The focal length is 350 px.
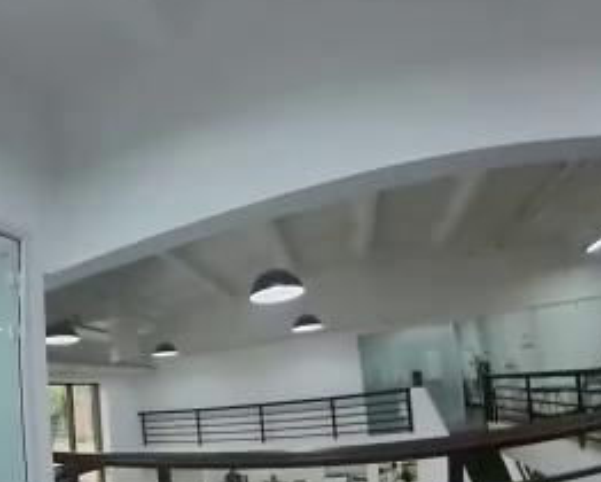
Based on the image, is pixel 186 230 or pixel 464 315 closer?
pixel 186 230

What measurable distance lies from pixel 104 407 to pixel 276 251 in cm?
517.8

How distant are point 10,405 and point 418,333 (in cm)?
832.8

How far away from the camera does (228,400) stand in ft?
24.745

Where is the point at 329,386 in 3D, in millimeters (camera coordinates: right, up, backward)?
(789, -3136, -7616)

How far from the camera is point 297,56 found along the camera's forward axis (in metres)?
2.272

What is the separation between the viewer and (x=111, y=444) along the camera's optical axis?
6.069 metres

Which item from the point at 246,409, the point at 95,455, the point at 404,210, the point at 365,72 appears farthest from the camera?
the point at 246,409

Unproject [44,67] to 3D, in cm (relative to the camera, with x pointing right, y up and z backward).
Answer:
(-176.2, 150.5, -220.7)

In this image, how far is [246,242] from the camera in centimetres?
603.1

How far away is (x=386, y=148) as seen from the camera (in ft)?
6.209

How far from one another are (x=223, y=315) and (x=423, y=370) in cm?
475.3

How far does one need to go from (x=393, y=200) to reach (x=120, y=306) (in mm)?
5376

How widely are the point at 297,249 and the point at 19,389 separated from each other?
5903 mm

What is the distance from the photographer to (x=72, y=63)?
2306mm

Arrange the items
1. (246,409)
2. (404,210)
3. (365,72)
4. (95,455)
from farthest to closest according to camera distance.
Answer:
1. (246,409)
2. (404,210)
3. (365,72)
4. (95,455)

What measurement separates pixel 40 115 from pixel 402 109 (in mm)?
2511

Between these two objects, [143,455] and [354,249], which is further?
[354,249]

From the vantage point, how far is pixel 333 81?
2145 mm

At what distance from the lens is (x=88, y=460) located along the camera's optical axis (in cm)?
146.8

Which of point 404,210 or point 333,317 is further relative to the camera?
point 333,317

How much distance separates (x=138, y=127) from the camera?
2.279 meters

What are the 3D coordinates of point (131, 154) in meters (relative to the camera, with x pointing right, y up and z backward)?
(-1.057, 0.630, -2.189)
